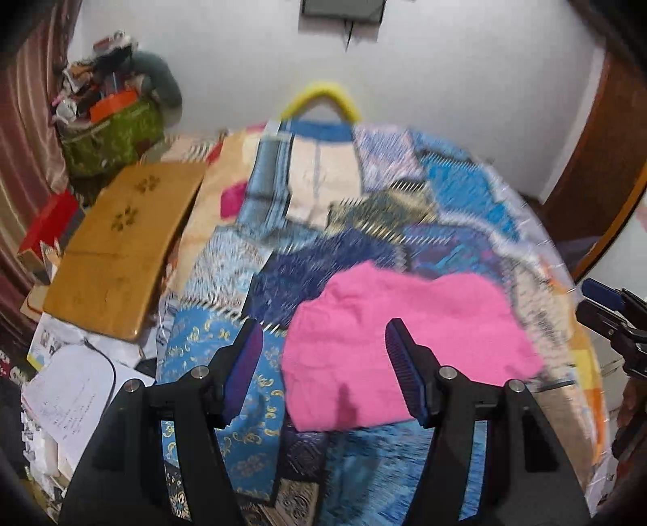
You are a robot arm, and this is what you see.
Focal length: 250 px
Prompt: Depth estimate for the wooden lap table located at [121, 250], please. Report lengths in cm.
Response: about 38.2 cm

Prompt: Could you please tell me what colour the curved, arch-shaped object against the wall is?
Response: The arch-shaped object is yellow.

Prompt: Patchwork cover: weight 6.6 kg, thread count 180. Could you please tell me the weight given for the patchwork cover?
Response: 6.6 kg

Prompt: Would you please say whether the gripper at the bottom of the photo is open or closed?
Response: It is open.

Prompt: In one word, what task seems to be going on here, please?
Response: Folding

